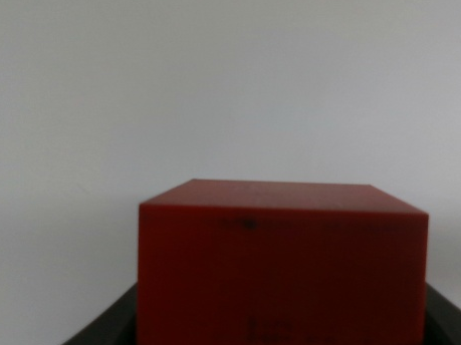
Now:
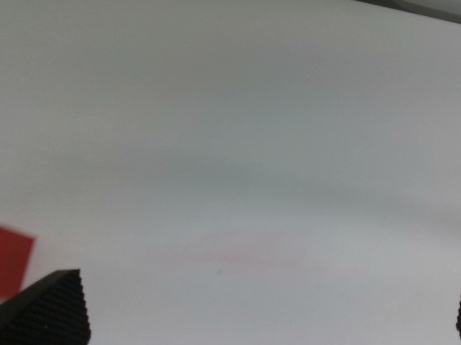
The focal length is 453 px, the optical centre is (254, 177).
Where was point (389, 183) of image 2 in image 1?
[366, 176]
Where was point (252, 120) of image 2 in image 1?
[43, 97]
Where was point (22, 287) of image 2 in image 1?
on the gripper
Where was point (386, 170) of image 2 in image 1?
[356, 149]
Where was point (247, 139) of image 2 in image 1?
[41, 144]
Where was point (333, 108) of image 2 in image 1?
[217, 26]
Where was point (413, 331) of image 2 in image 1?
out of view
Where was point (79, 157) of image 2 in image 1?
out of view
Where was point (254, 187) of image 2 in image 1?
[79, 247]
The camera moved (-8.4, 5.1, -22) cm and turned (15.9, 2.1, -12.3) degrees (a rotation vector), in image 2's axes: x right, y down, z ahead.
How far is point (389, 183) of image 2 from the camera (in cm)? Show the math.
Same point in image 1: (366, 176)
Lens distortion: small
Without the rotation = (366, 176) rotated by (-15.9, -2.1, 12.3) degrees = (337, 327)
Shift in y = 327 - 183 = 144 px
Pixels from centre = 327 - 177 = 150 px
Depth = (focal length × move down - pixels from centre × move ahead) / shift = (453 × 5.1 - 150 × (-22)) / 144 = (2310.3 - (-3300)) / 144 = 5610.3 / 144 = 39.0 cm
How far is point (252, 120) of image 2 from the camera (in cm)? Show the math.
Same point in image 1: (43, 97)
Lens distortion: small
Without the rotation = (43, 97) rotated by (-15.9, -2.1, 12.3) degrees = (36, 178)
Shift in x = 36 - 252 = -216 px
Pixels from centre = 36 - 254 = -218 px
Depth = (focal length × move right - pixels from centre × move ahead) / shift = (453 × (-8.4) - (-218) × (-22)) / (-216) = (-3805.2 - 4796) / (-216) = -8601.2 / (-216) = 39.8 cm
